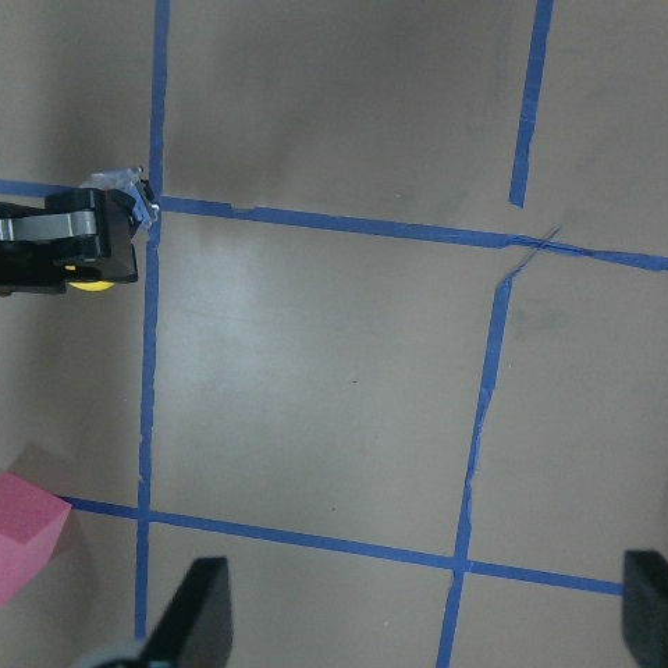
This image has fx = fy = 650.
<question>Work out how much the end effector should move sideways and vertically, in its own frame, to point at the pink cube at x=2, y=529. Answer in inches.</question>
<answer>Left 10.8 in, down 4.2 in.</answer>
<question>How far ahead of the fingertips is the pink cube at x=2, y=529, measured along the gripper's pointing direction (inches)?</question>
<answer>10.8 in.</answer>
